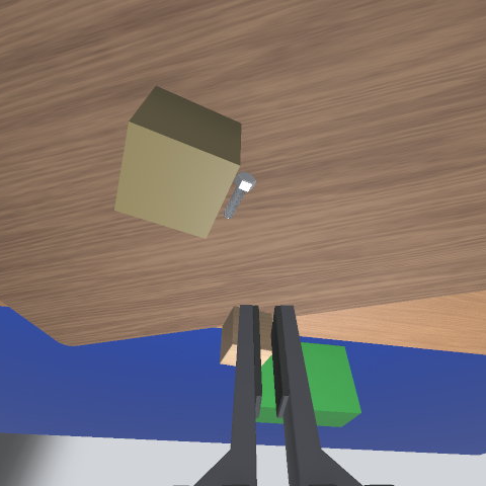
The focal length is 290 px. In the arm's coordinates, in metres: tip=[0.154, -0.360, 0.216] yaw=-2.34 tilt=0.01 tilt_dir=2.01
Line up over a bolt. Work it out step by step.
Bolt: at (235, 198)
Going straight down, the gripper lands at: (257, 173)
Gap right in the image: about -0.016 m
Gap up in the image: about -0.015 m
Image right, in the arm's axes = (cos(yaw), sin(yaw)) = (cos(-2.34), sin(-2.34)) = (-0.696, -0.718)
Image up, in the arm's axes = (-sin(yaw), cos(yaw)) = (0.718, -0.696)
Move = gap right * image right + gap up * image up = -0.016 * (-0.696, -0.718) + (-0.015) * (0.718, -0.696) = (0.000, 0.022) m
Goal = tip + move = (0.154, -0.360) + (0.000, 0.022) = (0.154, -0.338) m
Length of the move = sqrt(0.000^2 + 0.022^2) = 0.022 m
Lined up before moving (within 0.02 m)? 0.022 >= 0.02, so no
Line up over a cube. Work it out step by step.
Cube: at (177, 163)
Going straight down, the gripper lands at: (257, 173)
Gap right in the image: about -0.043 m
Gap up in the image: about 0.035 m
Image right, in the arm's axes = (cos(yaw), sin(yaw)) = (cos(-2.34), sin(-2.34)) = (-0.696, -0.718)
Image up, in the arm's axes = (-sin(yaw), cos(yaw)) = (0.718, -0.696)
Move = gap right * image right + gap up * image up = -0.043 * (-0.696, -0.718) + 0.035 * (0.718, -0.696) = (0.055, 0.007) m
Goal = tip + move = (0.154, -0.360) + (0.055, 0.007) = (0.209, -0.353) m
Length of the move = sqrt(0.055^2 + 0.007^2) = 0.055 m
Lined up before moving (within 0.02 m)? 0.055 >= 0.02, so no
